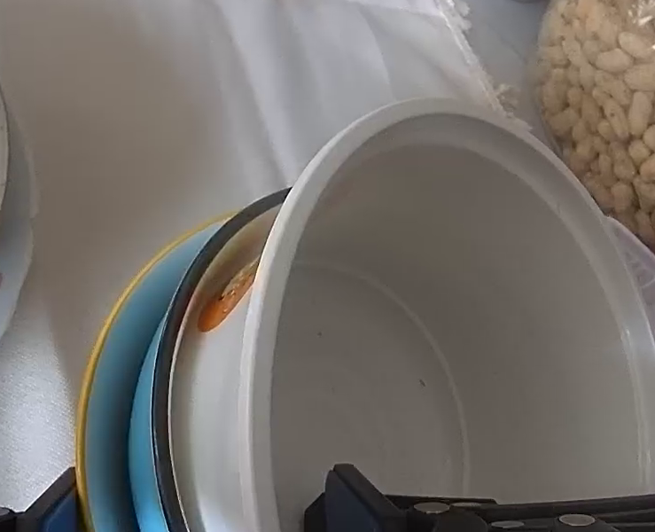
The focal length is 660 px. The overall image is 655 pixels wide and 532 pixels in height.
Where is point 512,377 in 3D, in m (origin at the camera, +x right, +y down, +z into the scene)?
(0.056, 0.032, 0.192)

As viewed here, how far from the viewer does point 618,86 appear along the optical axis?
0.373 metres

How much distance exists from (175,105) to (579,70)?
0.883 ft

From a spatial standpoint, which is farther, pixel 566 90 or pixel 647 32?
pixel 566 90

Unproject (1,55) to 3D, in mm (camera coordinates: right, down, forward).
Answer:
(-133, -92, 246)

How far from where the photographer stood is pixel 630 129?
375mm

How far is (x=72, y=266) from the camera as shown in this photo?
0.729 feet

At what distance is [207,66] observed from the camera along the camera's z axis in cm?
30.4

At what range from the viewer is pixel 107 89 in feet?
0.872

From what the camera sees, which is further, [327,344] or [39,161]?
[39,161]

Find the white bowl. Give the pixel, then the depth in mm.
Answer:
[431, 338], 198 mm

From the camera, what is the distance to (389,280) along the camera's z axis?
0.626ft

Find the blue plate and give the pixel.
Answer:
(152, 435)

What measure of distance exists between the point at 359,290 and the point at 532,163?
60 mm

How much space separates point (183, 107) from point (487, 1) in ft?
1.114

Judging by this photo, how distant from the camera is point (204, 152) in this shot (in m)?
0.278

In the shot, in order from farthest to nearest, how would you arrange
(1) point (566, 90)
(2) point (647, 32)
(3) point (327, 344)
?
1. (1) point (566, 90)
2. (2) point (647, 32)
3. (3) point (327, 344)

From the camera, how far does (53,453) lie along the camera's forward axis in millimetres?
190

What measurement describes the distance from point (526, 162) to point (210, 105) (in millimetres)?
169

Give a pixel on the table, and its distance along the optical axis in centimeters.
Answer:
(138,27), 29.3 centimeters
